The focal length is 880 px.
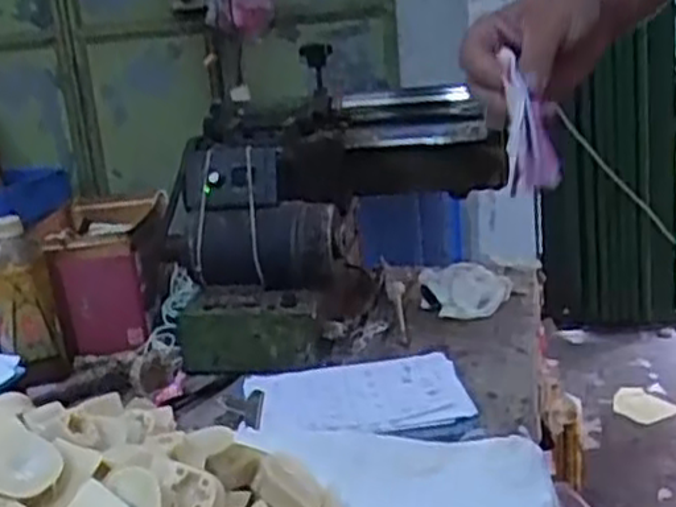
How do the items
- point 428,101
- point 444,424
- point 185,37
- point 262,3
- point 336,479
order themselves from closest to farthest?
point 336,479 → point 444,424 → point 428,101 → point 262,3 → point 185,37

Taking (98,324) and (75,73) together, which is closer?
(98,324)

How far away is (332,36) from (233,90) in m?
0.637

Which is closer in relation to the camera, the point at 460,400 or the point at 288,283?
the point at 460,400

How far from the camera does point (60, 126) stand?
2571 millimetres

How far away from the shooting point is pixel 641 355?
2.471 metres

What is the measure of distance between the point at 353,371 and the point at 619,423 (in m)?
1.406

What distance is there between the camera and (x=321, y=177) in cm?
98.8

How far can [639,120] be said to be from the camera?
102.98 inches

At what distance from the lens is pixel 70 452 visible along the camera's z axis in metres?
0.512

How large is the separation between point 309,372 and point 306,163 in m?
0.236

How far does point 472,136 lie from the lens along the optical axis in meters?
0.931

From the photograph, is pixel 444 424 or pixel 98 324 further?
pixel 98 324

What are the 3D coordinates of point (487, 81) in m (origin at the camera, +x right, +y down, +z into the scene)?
(0.103, -0.118, 0.605)

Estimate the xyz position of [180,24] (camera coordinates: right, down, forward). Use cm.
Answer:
(-40.8, -59.3, 228.0)

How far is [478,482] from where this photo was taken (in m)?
0.676

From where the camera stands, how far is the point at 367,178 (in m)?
1.026

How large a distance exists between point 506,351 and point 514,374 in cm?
5.3

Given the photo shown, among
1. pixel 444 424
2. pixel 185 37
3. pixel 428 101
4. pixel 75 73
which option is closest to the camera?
pixel 444 424

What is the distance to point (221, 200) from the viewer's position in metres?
0.904

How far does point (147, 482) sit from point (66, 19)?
7.350 feet

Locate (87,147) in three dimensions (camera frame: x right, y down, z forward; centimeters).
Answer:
(-77.8, -33.1, 273.7)

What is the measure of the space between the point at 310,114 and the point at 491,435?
1.378 ft
